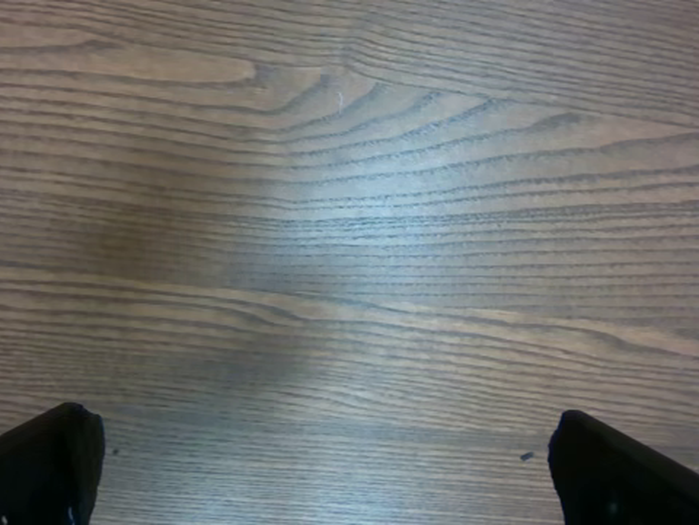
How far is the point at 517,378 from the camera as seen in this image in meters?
0.288

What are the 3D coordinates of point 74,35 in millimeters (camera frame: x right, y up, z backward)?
(-142, 117, -235)

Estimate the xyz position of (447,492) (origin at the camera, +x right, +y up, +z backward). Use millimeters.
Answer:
(59, -139, -288)

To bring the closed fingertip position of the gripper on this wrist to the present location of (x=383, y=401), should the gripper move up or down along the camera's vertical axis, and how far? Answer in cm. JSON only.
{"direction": "down", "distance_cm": 4.7}

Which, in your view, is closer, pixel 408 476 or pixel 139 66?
pixel 139 66

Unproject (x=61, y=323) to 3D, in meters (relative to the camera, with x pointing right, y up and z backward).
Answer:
(-0.155, -0.033, -0.245)

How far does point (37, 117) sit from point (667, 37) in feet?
1.169

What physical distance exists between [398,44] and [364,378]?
0.615 ft

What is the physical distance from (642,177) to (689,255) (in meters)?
0.058

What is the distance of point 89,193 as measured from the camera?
0.242m

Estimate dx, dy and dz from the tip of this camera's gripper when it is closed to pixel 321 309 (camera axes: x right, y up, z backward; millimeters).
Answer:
(-10, 7, -171)

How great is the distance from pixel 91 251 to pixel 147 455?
0.386ft

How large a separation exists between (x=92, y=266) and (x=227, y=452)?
0.128m

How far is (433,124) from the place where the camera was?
0.878ft

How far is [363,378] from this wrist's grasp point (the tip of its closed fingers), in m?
0.182

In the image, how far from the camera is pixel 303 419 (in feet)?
0.885

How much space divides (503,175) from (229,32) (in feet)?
0.559

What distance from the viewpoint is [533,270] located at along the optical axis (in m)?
0.284

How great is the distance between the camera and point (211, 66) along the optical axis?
0.810 feet

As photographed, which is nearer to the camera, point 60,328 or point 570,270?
point 60,328

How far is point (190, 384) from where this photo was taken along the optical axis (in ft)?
0.847

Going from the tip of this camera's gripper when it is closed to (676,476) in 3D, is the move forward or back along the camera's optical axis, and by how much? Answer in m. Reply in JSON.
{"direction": "back", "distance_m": 0.025}

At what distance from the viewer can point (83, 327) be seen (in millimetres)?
247

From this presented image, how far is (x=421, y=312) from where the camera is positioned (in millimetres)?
275
